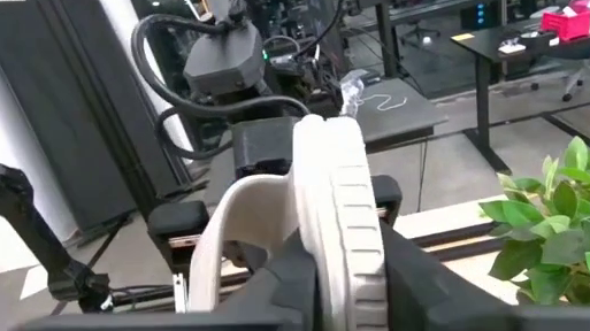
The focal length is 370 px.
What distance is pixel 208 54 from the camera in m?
0.311

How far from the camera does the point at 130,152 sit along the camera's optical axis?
69.0 centimetres

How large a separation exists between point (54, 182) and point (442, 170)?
3125mm

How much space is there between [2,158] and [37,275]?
3.055ft

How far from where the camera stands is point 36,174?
9.777 feet

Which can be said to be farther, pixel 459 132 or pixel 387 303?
pixel 459 132

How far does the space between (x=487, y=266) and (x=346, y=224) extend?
2.640ft

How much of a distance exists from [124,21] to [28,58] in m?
1.036

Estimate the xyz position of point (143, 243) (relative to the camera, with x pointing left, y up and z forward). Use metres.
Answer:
(1.140, -0.586, 2.825)

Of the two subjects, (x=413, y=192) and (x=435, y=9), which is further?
(x=435, y=9)

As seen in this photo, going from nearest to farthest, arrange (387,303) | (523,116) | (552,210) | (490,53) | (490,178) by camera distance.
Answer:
(387,303) → (552,210) → (490,53) → (490,178) → (523,116)

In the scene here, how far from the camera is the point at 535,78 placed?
13.003ft

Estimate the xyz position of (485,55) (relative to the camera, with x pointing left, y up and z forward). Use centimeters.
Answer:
(-116.4, 66.9, 222.7)

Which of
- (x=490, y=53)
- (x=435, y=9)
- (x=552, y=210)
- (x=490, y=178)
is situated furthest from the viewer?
(x=435, y=9)

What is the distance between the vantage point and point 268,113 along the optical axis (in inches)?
12.52

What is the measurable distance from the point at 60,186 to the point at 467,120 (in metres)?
3.623

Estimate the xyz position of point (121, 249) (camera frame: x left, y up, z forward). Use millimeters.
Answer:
(1297, -634, 2809)

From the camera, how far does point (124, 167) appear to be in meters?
0.693

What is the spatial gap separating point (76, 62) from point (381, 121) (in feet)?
2.902

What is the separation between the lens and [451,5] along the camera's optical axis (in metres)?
3.729

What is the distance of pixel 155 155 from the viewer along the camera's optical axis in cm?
346.1

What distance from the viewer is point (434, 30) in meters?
4.027

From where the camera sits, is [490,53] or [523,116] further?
[523,116]
